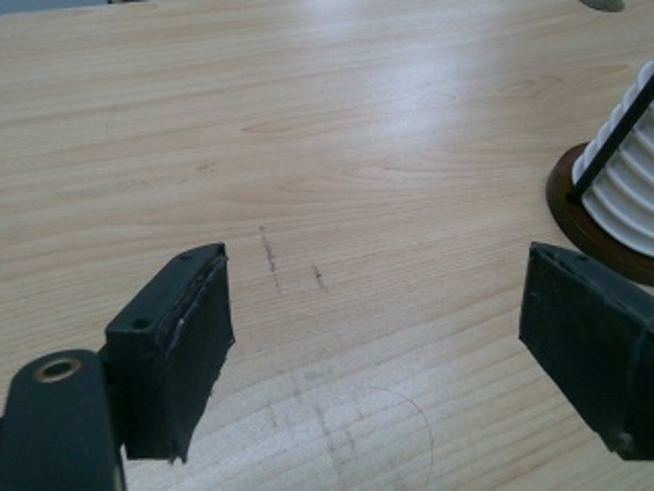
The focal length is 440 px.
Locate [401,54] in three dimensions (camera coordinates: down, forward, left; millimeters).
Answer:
(-150, 347, -59)

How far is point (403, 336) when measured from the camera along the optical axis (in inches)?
8.11

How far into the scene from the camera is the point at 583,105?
1.068 ft

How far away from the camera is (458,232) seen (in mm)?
245

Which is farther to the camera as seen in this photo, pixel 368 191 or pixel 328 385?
pixel 368 191

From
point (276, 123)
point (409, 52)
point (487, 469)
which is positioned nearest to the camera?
point (487, 469)

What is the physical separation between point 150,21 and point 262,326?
27.9 cm

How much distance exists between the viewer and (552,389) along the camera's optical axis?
0.20 metres

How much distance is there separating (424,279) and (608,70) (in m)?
0.28

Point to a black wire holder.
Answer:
[650,82]

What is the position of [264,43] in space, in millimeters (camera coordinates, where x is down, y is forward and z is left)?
(-155, 339, 48)

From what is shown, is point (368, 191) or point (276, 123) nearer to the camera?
point (368, 191)

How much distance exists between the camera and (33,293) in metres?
0.20

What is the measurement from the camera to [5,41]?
31.3cm

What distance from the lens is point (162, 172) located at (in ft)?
0.83

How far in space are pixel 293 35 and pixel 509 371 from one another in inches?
11.45

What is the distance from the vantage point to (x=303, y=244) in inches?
9.12

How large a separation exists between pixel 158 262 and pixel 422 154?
16.9cm
